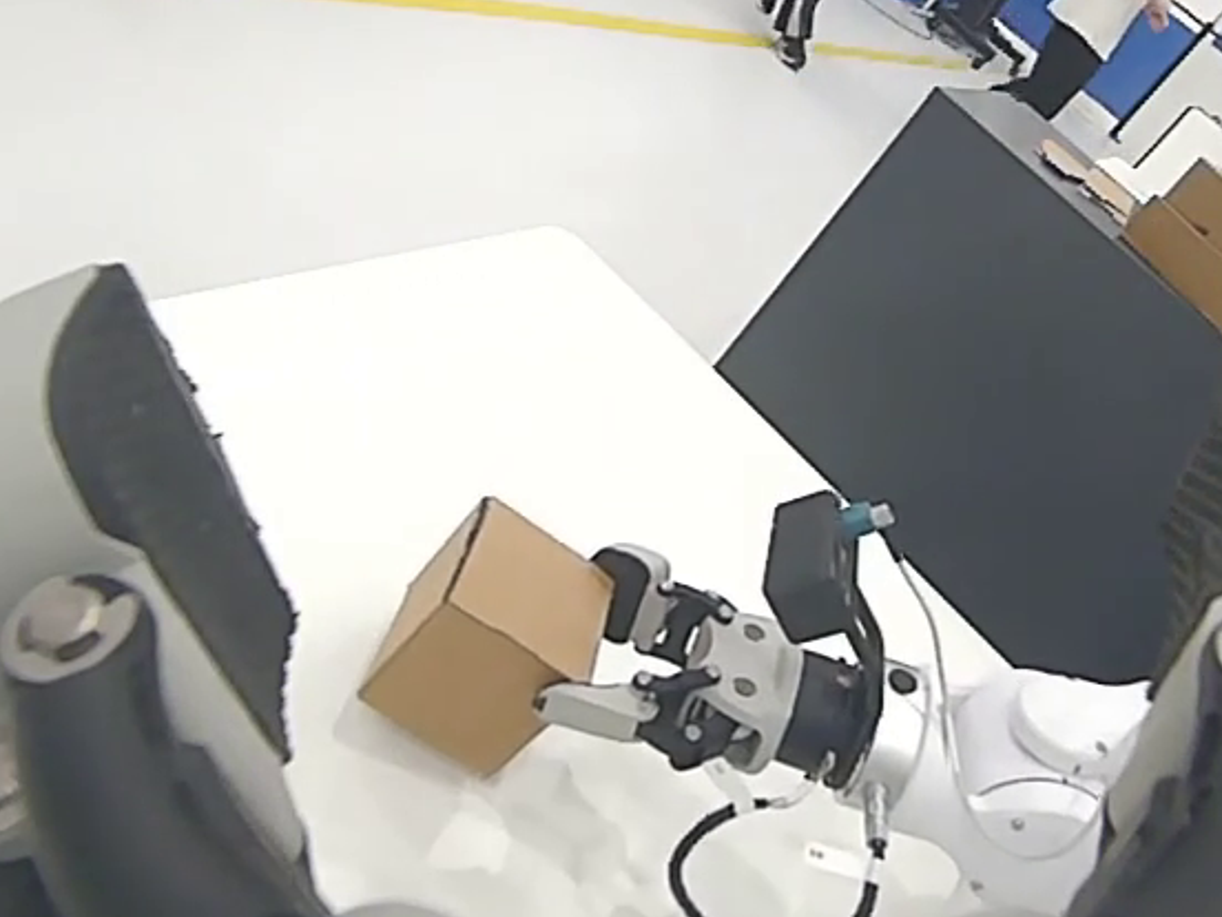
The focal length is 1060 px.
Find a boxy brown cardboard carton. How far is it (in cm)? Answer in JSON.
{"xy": [503, 614], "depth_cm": 48.5}
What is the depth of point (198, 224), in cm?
172.2
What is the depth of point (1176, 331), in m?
1.237
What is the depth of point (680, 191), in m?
2.947
